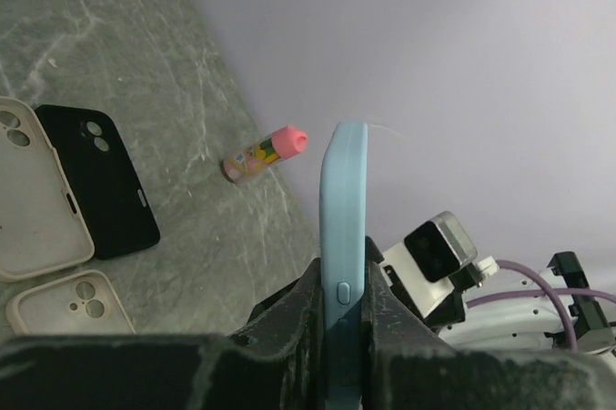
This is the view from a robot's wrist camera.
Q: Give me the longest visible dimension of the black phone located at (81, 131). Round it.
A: 15 centimetres
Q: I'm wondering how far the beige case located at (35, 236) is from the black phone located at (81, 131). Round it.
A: 13 centimetres
